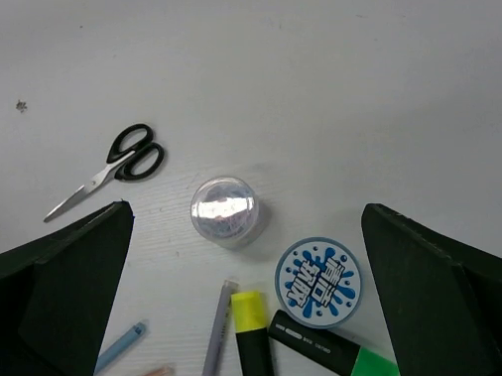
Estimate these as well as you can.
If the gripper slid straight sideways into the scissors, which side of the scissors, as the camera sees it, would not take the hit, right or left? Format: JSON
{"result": "left"}
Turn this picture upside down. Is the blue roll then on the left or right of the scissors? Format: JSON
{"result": "left"}
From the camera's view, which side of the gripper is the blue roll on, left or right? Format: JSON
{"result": "right"}
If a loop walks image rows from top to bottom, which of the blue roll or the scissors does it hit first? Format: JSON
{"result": "the scissors"}
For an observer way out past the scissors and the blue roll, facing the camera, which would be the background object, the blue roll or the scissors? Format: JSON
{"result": "the blue roll"}
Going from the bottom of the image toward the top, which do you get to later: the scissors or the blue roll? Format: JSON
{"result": "the scissors"}
